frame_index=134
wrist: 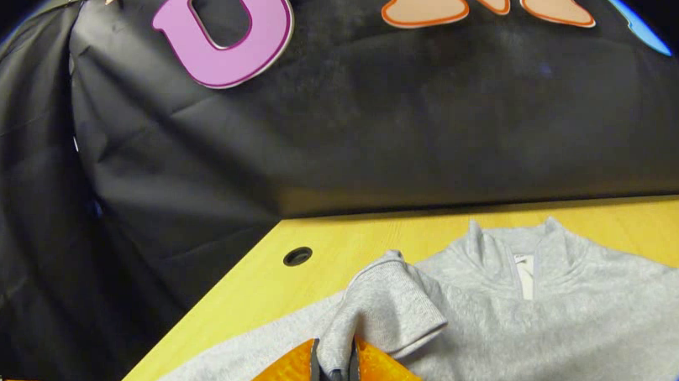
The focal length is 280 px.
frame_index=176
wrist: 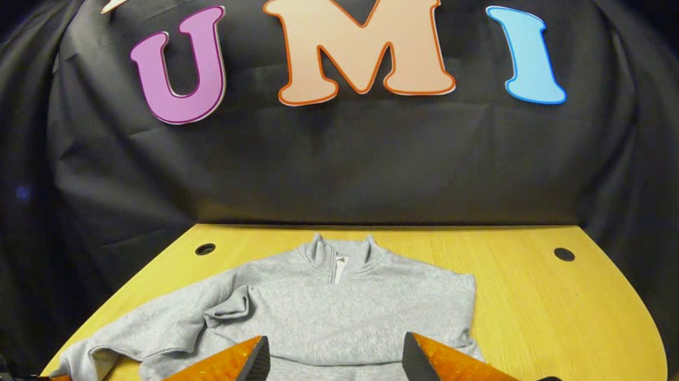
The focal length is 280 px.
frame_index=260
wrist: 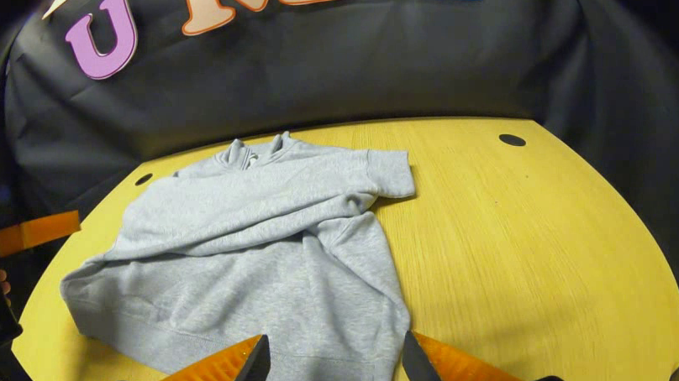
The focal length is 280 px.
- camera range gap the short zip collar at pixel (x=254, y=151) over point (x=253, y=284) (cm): 28.6
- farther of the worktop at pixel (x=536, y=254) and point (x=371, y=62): point (x=371, y=62)
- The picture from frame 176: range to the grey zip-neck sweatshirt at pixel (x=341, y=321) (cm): 32.7
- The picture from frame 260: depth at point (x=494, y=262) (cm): 21.9
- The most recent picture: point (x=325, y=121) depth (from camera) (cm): 57.1
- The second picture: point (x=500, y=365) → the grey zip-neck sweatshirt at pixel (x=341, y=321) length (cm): 23.1
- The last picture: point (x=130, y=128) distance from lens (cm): 54.4
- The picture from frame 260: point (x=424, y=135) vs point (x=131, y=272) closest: point (x=131, y=272)
